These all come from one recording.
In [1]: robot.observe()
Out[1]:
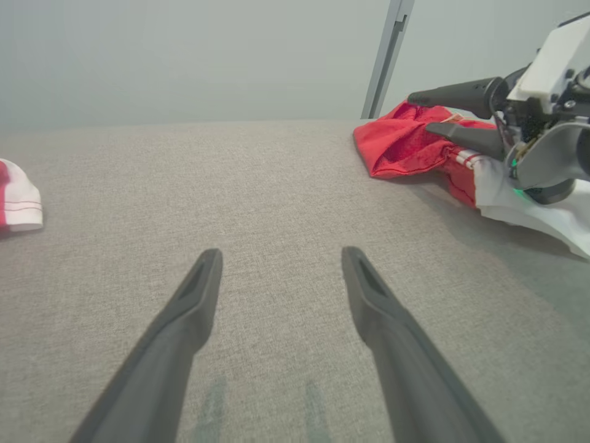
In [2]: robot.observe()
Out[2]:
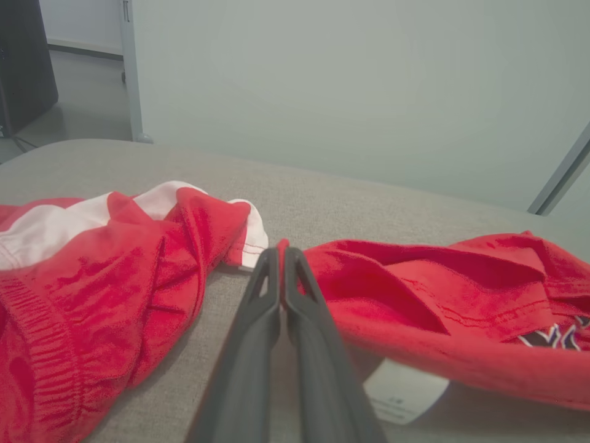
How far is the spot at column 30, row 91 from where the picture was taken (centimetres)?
~110.7 centimetres
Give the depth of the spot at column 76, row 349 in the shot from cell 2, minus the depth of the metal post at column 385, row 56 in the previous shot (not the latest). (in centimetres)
-62.4 centimetres
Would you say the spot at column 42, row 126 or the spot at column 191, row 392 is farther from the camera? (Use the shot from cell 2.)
the spot at column 42, row 126
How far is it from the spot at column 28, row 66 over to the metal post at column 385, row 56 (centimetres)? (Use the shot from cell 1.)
~75.2 centimetres
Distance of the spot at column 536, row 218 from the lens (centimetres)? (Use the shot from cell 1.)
~24.4 centimetres
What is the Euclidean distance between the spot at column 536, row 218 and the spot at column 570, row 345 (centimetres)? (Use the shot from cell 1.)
~9.5 centimetres
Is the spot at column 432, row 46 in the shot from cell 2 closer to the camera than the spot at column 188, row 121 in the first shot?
yes
